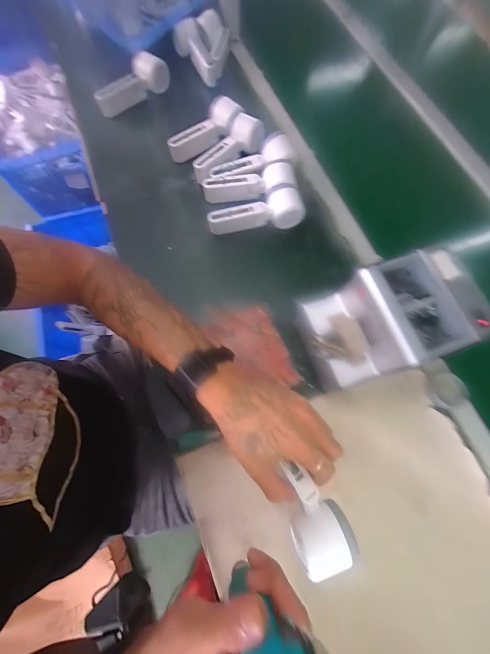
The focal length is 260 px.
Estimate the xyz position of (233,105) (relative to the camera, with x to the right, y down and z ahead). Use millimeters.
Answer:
(-20, -399, 465)

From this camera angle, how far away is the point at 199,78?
0.54m

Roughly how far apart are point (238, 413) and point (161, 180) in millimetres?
448

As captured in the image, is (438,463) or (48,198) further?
(48,198)

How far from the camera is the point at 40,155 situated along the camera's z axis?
87.1 cm

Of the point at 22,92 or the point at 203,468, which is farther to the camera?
the point at 22,92

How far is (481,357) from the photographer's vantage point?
54.8 cm

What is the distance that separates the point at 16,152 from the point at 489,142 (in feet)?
5.74

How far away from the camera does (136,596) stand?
0.23m

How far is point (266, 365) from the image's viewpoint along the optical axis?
1.234 ft

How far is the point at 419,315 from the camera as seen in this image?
0.35 m

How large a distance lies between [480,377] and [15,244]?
2.606 ft

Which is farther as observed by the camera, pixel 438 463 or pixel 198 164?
pixel 198 164

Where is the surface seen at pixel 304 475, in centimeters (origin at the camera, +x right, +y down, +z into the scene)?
(6.4, 16.0, 27.8)

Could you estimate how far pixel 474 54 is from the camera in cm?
84.8

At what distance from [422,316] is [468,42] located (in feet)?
3.65

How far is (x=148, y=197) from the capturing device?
1.573ft

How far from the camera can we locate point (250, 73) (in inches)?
21.56

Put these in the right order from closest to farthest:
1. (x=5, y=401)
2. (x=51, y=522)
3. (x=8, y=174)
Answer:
1. (x=5, y=401)
2. (x=51, y=522)
3. (x=8, y=174)

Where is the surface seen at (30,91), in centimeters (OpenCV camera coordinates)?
(-74.9, -82.2, 90.0)

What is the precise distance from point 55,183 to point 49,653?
3.950 feet

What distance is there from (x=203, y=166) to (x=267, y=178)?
0.12 meters

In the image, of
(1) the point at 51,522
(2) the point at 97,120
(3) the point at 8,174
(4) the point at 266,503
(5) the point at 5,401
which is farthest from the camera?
(3) the point at 8,174
